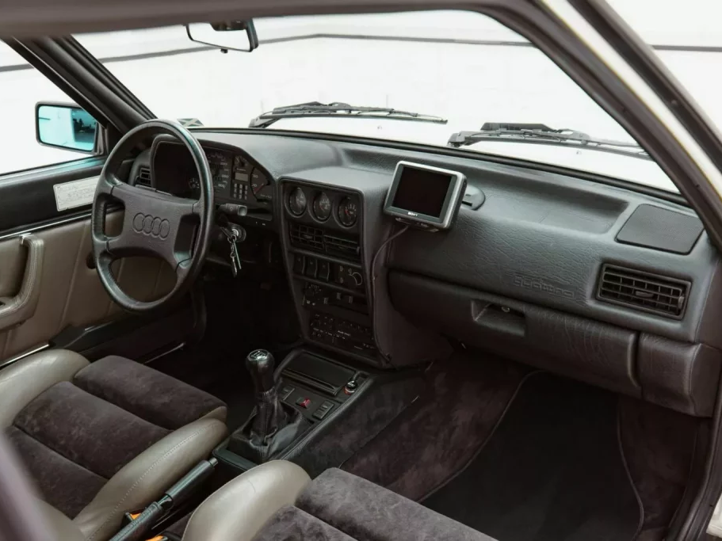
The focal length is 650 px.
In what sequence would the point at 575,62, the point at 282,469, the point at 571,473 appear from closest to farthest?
the point at 575,62
the point at 282,469
the point at 571,473

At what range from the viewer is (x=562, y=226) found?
1830 millimetres

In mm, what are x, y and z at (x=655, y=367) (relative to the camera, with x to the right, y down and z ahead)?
(773, 256, 1707)

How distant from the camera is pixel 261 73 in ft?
23.3

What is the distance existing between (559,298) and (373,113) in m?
1.12

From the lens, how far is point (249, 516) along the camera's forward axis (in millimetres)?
1456

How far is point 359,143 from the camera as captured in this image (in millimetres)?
2473

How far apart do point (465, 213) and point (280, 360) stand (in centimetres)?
120

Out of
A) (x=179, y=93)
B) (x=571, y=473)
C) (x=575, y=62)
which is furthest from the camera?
(x=179, y=93)

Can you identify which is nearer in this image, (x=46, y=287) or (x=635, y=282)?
(x=635, y=282)

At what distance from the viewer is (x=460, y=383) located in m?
2.57

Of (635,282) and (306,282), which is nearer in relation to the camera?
(635,282)

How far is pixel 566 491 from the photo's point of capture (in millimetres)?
2209

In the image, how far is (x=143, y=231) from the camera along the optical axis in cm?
218

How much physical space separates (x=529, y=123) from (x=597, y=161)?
0.27 metres

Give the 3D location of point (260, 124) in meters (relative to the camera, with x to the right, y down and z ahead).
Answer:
(-0.43, -0.63, 2.83)

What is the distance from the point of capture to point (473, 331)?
2134mm

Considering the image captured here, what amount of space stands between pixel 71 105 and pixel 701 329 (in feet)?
7.93

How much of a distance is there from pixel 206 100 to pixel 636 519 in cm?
580

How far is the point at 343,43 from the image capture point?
5252 mm

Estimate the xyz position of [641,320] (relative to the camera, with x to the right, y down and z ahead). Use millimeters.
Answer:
(725, 129, 1681)

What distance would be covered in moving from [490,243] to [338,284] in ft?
1.94

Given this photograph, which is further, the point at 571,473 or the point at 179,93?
the point at 179,93
